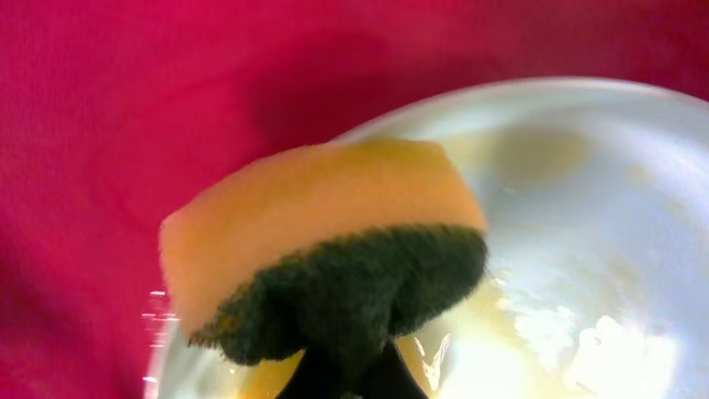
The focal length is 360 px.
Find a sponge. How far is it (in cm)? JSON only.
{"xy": [326, 249], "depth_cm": 7.4}
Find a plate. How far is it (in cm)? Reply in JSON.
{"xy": [579, 151], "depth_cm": 9.1}
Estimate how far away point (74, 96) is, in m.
0.08
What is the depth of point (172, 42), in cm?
8.1
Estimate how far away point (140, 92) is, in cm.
8.4
